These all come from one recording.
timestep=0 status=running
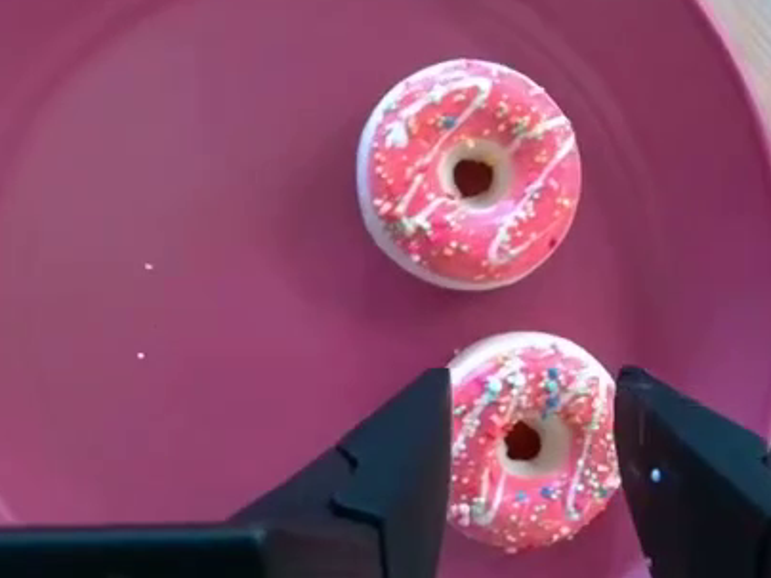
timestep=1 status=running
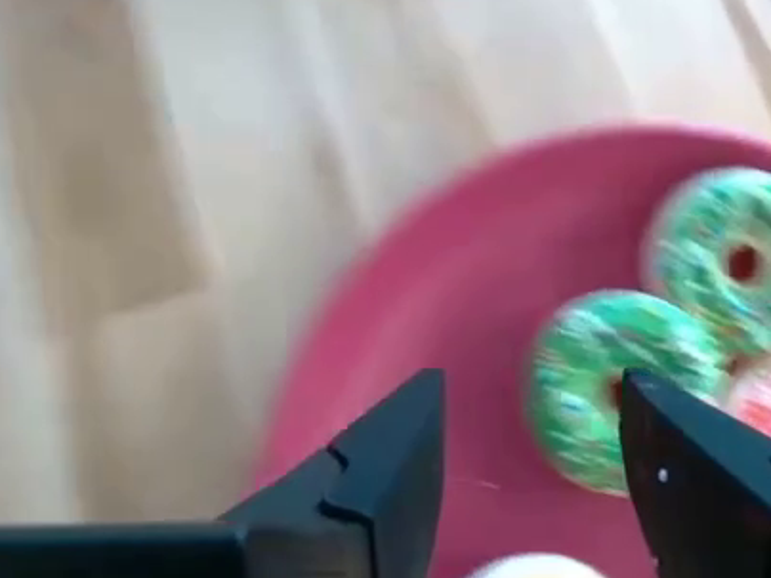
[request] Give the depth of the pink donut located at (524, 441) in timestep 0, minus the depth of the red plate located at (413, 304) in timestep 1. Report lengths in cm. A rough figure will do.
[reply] -2 cm.
